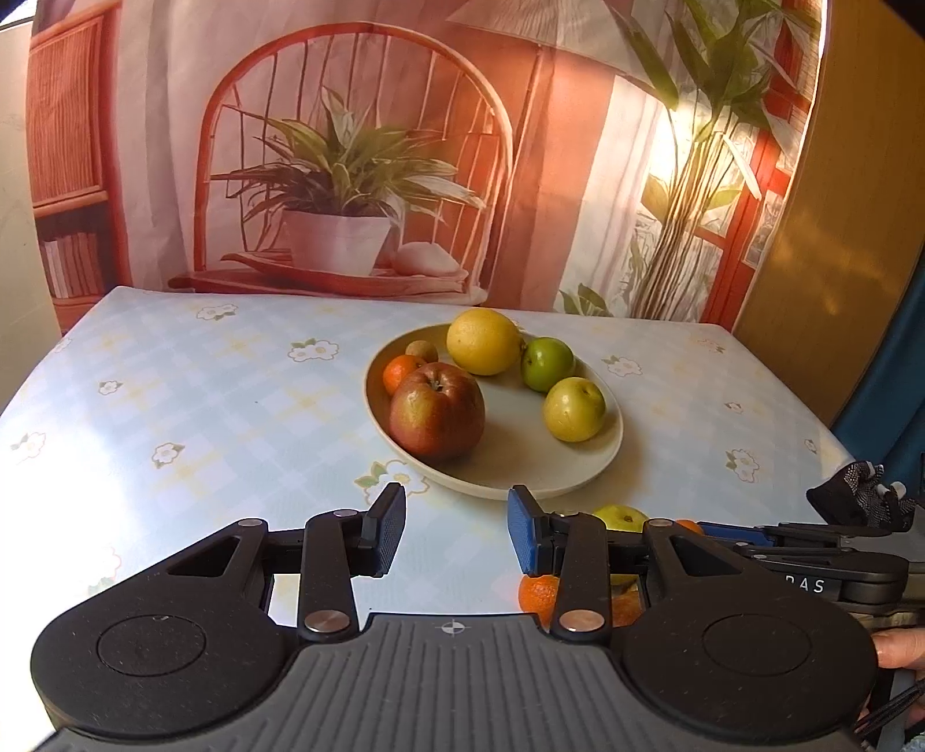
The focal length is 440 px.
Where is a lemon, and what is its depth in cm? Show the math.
Position in the image: (483, 341)
Endpoints: (446, 342), (521, 342)
Span in the image = 521 - 446 = 75 px
Physical span: about 6.0 cm
Depth = focal length * physical span / span in the image = 440 * 6.0 / 75 = 35.2 cm
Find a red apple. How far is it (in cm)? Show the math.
Position in the image: (438, 405)
Endpoints: (437, 362), (437, 460)
Span in the image = 460 - 362 = 98 px
Physical span: about 6.0 cm
Depth = focal length * physical span / span in the image = 440 * 6.0 / 98 = 26.9 cm
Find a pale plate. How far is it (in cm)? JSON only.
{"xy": [515, 450], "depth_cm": 30.2}
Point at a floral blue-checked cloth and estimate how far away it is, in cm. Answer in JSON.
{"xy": [178, 416], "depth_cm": 28.0}
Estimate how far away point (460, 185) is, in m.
0.50
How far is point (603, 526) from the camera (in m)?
0.10
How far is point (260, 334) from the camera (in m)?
0.38
